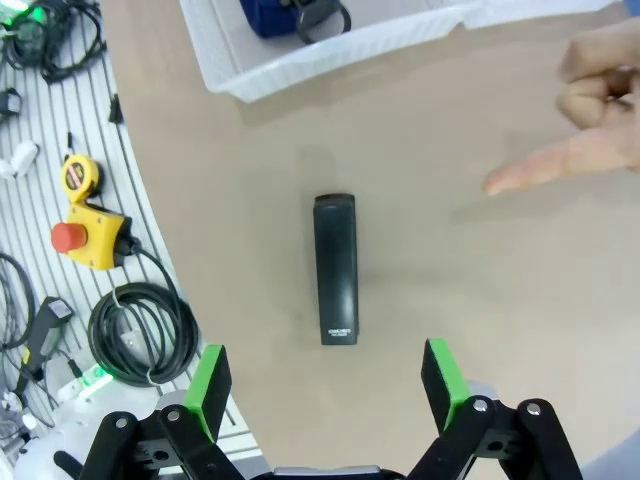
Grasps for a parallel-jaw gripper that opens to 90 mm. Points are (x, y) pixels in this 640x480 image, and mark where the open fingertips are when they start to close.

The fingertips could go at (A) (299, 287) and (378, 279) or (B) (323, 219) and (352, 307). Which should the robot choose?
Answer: A

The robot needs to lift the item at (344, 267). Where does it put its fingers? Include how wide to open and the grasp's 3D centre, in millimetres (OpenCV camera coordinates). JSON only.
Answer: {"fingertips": [[307, 274], [370, 272]], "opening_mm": 50, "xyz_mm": [14, 21, 285]}

